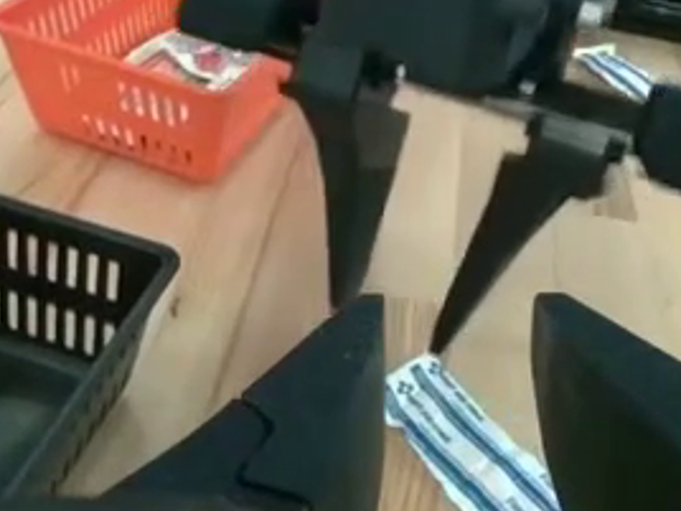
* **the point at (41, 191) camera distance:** 356 millimeters.
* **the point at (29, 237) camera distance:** 270 millimeters.
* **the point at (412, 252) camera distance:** 356 millimeters.
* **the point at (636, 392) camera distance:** 76 millimeters.
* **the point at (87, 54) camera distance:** 338 millimeters.
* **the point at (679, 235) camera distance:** 390 millimeters.
